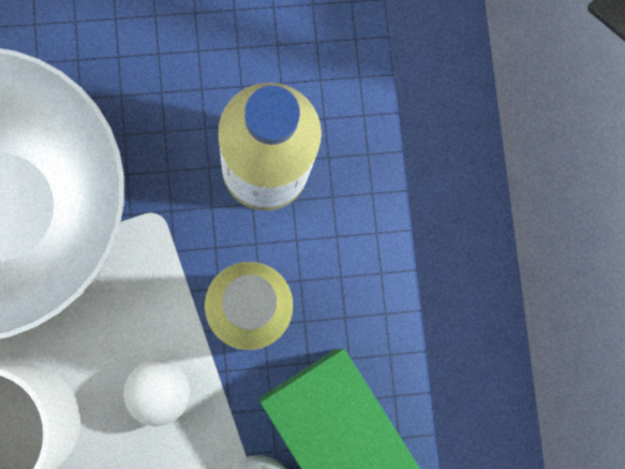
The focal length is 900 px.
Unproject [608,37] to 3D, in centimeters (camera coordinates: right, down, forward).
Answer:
(29.6, -19.8, 91.1)

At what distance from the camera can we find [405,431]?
621 millimetres

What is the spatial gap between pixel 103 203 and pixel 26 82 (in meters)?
0.095

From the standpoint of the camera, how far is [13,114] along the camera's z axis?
0.612 metres

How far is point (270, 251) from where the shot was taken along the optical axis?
62.9 cm

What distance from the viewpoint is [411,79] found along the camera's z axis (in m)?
1.283

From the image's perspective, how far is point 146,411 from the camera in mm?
570

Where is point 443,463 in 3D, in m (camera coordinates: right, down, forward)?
(0.176, 0.307, 1.218)

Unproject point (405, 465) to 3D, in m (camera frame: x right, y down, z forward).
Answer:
(0.058, 0.143, 0.563)

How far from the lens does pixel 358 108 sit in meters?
0.647

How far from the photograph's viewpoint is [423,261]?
1251mm

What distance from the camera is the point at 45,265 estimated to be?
60.8cm

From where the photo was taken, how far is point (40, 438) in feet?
1.958
